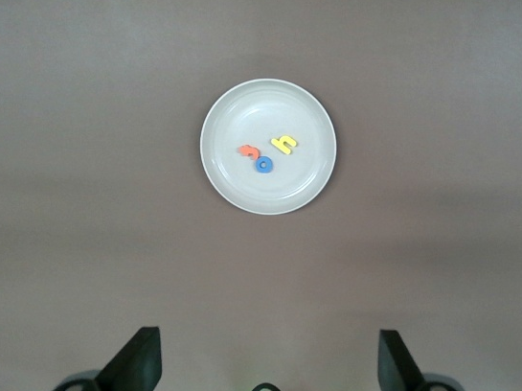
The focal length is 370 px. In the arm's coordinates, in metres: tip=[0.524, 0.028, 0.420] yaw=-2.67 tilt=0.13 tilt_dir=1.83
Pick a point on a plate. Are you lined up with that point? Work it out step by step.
Plate: at (268, 134)
Where the gripper would land: (295, 174)
Offset right in the image ≈ -0.038 m
Offset up in the image ≈ 0.061 m
Image right, in the arm's axes = (cos(yaw), sin(yaw)) = (cos(-2.67), sin(-2.67)) = (-0.891, -0.454)
Image up, in the arm's axes = (-sin(yaw), cos(yaw)) = (0.454, -0.891)
Move = offset right × image right + offset up × image up = -0.038 × (-0.891, -0.454) + 0.061 × (0.454, -0.891) = (0.062, -0.037) m
Target = tip + move = (0.524, 0.028) + (0.062, -0.037) = (0.586, -0.009) m
Distance to move = √(0.062² + (-0.037)²) = 0.072 m
Lined up (within 0.02 m)? 0.072 ≥ 0.02, so no
